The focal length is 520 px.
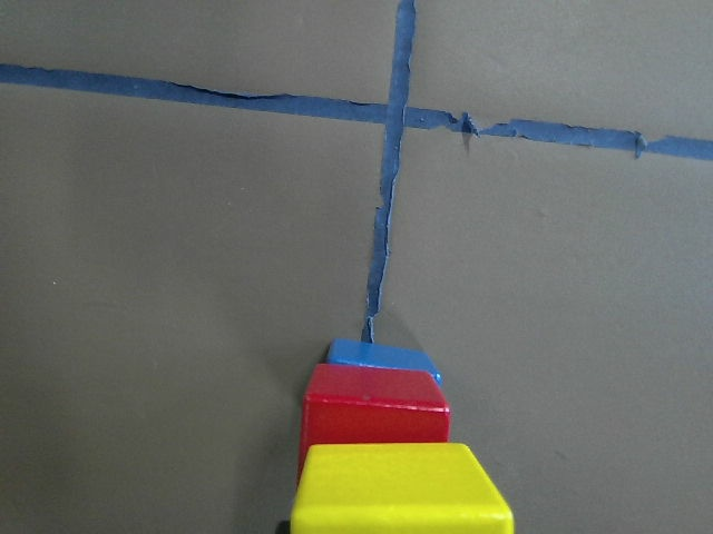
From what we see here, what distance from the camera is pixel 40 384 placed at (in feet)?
0.91

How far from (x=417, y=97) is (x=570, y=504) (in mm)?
231

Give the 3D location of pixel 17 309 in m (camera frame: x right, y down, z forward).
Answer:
(-0.181, 0.022, 0.275)

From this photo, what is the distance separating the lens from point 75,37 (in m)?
0.27

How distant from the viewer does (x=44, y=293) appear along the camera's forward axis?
275 mm

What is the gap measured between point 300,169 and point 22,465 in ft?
0.72

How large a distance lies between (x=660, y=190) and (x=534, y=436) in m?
0.14

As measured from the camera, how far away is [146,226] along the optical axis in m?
0.27

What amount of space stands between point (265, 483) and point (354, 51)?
0.763ft

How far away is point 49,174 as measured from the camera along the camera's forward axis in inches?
10.70

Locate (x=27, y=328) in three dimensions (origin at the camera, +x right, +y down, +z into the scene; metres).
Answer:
(-0.176, 0.032, 0.276)

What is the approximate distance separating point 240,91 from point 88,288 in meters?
0.13

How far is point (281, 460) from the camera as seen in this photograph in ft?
0.91

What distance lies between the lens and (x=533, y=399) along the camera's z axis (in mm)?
274

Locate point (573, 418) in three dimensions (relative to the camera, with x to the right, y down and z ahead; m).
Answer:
(0.115, 0.079, 0.274)

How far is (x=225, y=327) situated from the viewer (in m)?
0.28

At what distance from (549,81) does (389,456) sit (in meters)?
0.21

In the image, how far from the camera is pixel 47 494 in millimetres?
279
